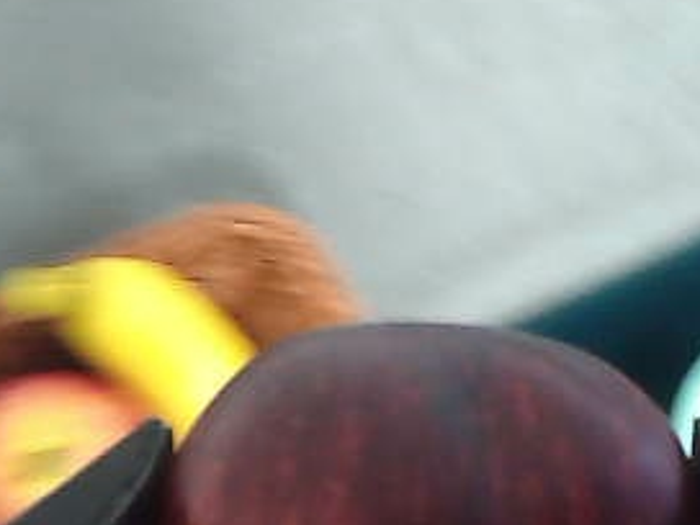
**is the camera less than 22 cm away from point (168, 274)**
No.

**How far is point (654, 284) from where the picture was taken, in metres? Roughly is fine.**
0.51 m.

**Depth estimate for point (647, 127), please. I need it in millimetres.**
538 mm.

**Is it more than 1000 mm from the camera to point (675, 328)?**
No.

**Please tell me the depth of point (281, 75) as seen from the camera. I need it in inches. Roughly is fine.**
21 in.

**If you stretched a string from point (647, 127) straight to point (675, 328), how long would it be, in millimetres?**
98 mm.

